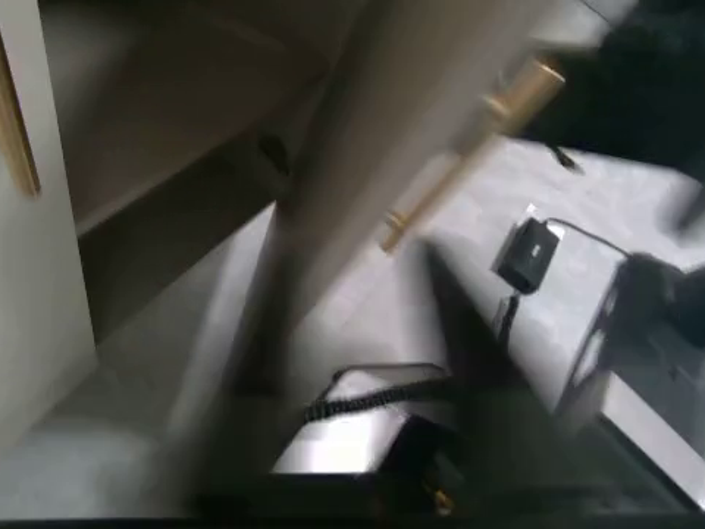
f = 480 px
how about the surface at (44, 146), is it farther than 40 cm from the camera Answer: No
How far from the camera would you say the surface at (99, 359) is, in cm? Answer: ~66.2 cm
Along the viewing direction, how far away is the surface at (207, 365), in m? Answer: ~0.731 m
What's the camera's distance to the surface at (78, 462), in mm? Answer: ~601 mm
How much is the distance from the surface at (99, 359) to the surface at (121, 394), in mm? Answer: ~60 mm
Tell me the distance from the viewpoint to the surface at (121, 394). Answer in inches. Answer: ~25.9 in
